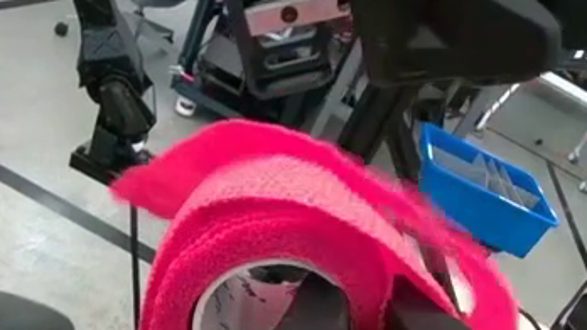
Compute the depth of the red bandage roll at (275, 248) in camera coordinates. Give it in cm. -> About 8.5 cm
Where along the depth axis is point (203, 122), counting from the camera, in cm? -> About 258.2 cm
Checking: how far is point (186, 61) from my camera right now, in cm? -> About 257.9 cm
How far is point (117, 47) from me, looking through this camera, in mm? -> About 568 mm
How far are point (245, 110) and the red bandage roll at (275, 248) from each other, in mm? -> About 2548 mm
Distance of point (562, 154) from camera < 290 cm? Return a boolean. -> False
